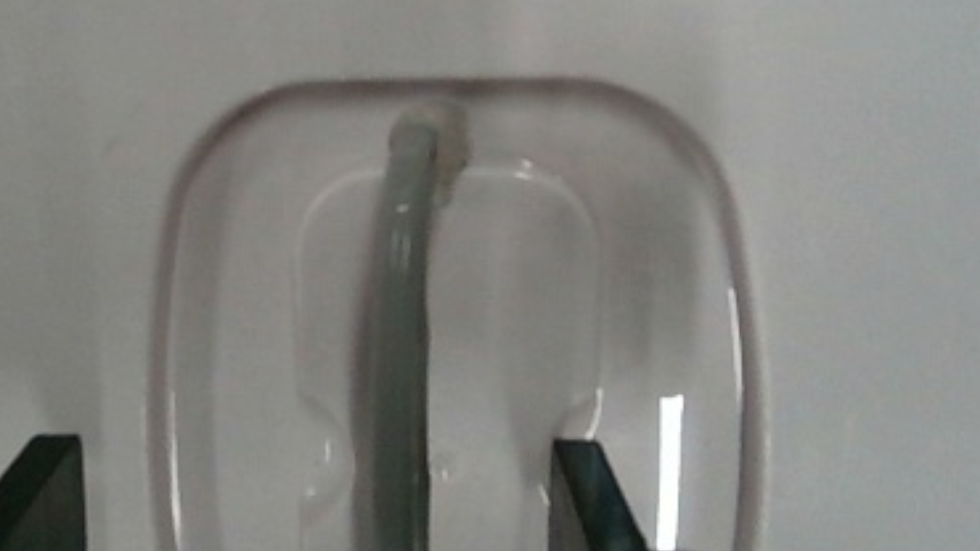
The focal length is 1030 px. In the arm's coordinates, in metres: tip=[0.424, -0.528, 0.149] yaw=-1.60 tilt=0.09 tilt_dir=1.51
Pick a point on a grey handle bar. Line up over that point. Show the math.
Grey handle bar: at (406, 382)
Where the gripper would land: (319, 499)
Error right in the picture ~ 0.014 m
Error up in the picture ~ 0.020 m
Picture right, in the arm's axes = (cos(yaw), sin(yaw)) = (cos(-1.60), sin(-1.60)) = (-0.029, -1.000)
Picture up, in the arm's axes = (-sin(yaw), cos(yaw)) = (1.000, -0.029)
Move = error right * picture right + error up * picture up = 0.014 * (-0.029, -1.000) + 0.020 * (1.000, -0.029) = (0.020, -0.015) m
Target = tip + move = (0.424, -0.528) + (0.020, -0.015) = (0.444, -0.543) m
Length of the move = sqrt(0.020**2 + (-0.015)**2) = 0.025 m
Lined up already (within 0.02 m)? 0.025 >= 0.02, so no
